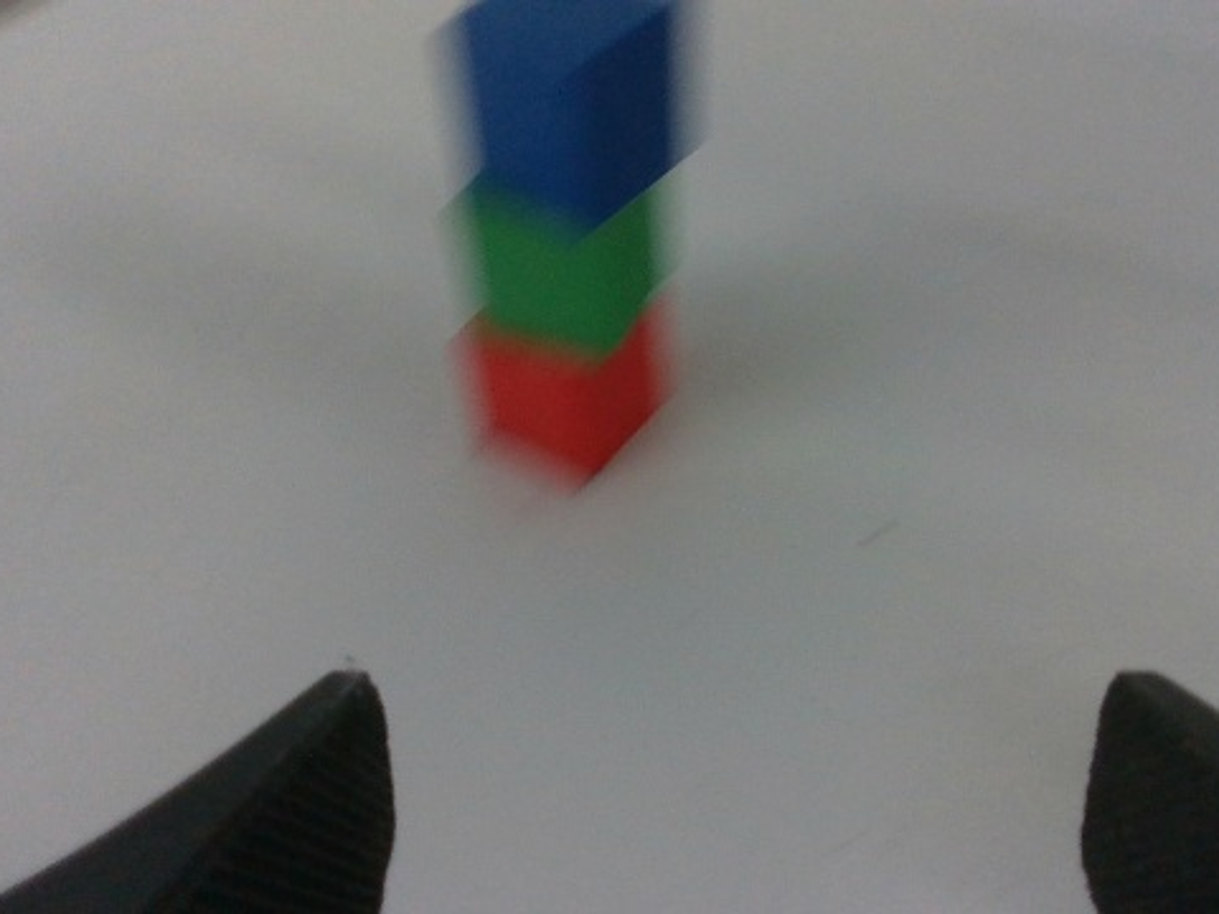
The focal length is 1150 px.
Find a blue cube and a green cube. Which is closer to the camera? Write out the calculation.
Blue cube: pixel (567, 59), depth ≈ 30.7 cm
Green cube: pixel (567, 280), depth ≈ 34.8 cm
Depths: 30.7 < 34.8
Closer: blue cube
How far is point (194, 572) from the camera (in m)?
0.39
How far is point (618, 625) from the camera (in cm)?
36.7
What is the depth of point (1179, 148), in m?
0.53
